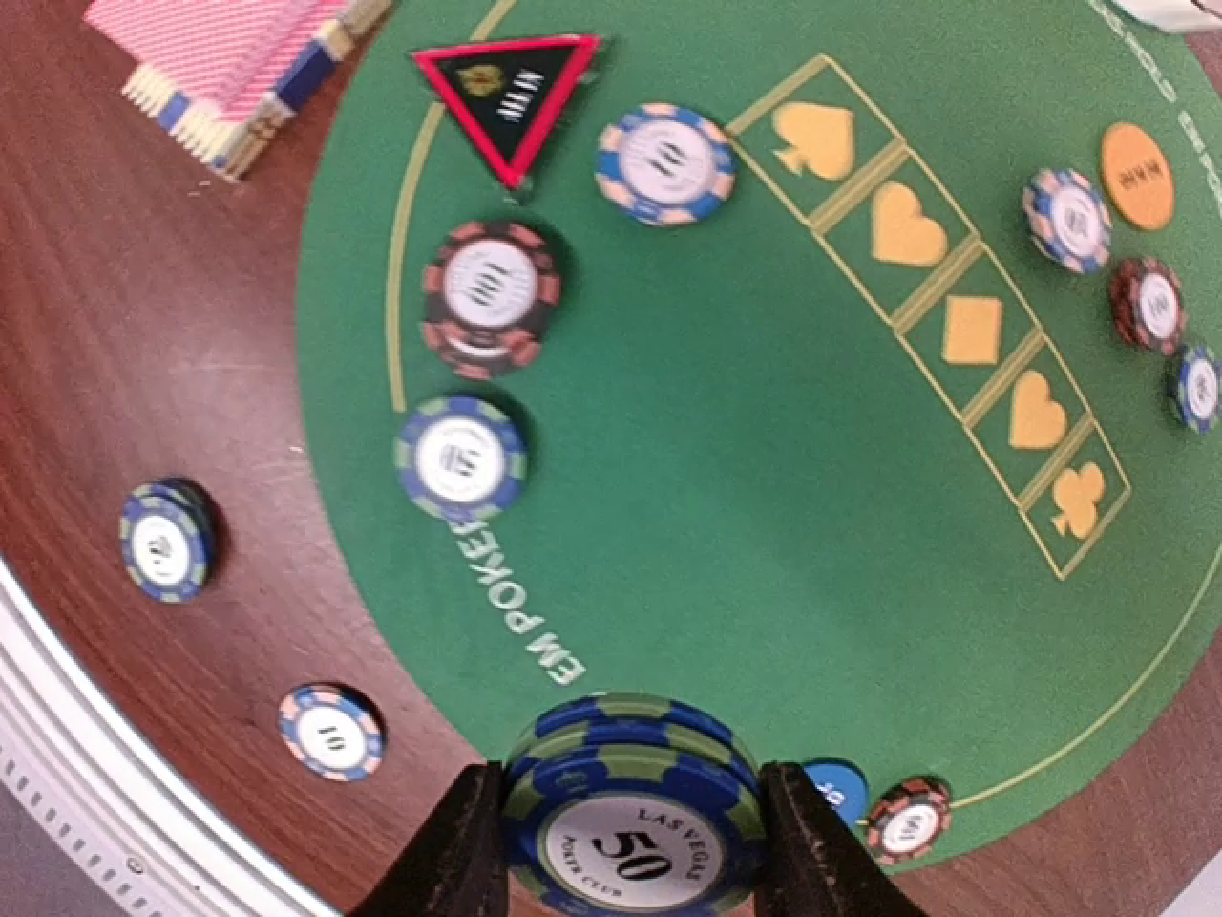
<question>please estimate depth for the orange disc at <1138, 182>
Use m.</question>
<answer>0.208</answer>
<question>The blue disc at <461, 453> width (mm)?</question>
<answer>42</answer>
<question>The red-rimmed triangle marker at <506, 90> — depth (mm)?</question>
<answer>184</answer>
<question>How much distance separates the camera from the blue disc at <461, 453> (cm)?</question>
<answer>19.7</answer>
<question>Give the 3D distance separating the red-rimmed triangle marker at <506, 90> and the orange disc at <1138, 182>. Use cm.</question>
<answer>27.0</answer>
